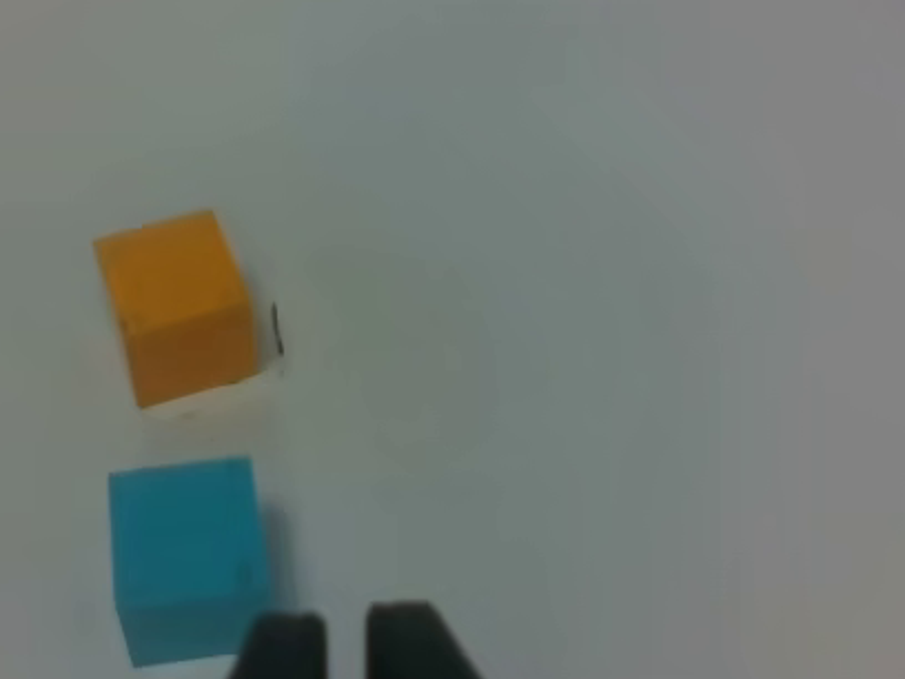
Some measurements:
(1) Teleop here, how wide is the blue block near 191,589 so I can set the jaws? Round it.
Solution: Approx. 4 cm.
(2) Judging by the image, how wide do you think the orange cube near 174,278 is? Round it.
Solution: Approx. 4 cm.
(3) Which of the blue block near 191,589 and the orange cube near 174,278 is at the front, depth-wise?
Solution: The blue block.
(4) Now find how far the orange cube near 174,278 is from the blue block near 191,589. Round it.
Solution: Approx. 10 cm.
